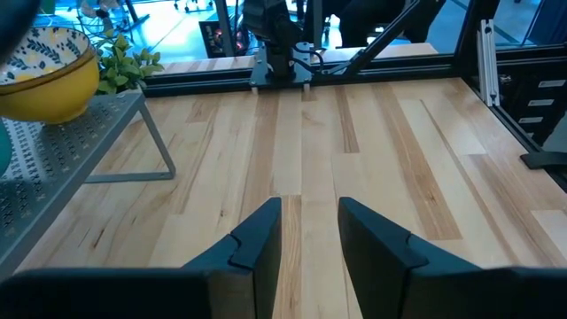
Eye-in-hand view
> How far ahead along the tool axis is the grey rack leg seen at 156,175 from the TCP? I need it in cm. Number only.
30.1
> How much higher or lower than the tool line is the blue-patterned bowl seen at 54,50, as seen by the wrist camera? I need it in cm. Number only. Use signs: + is down.
-6.5
> From the wrist camera view, is the grey rack leg seen at 156,175 on the gripper's left side? Return a boolean.
True
